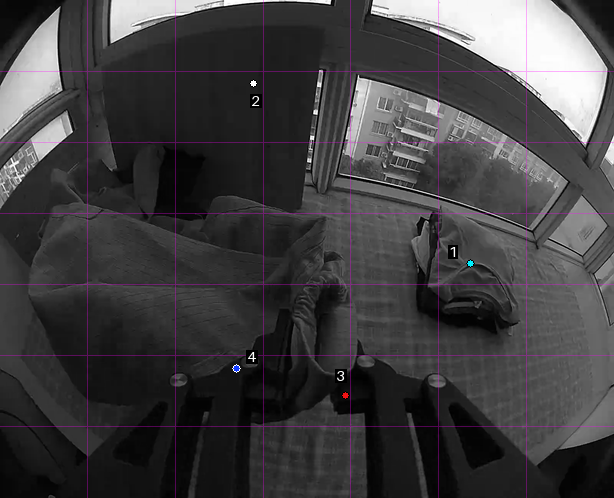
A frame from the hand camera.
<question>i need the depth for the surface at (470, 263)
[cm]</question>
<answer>33.3 cm.</answer>
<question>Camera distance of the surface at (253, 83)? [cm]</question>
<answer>33.9 cm.</answer>
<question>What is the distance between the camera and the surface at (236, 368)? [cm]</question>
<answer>7.1 cm.</answer>
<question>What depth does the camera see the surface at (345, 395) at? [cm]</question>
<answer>6.8 cm.</answer>
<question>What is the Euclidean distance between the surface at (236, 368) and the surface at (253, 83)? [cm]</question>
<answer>45.0 cm.</answer>
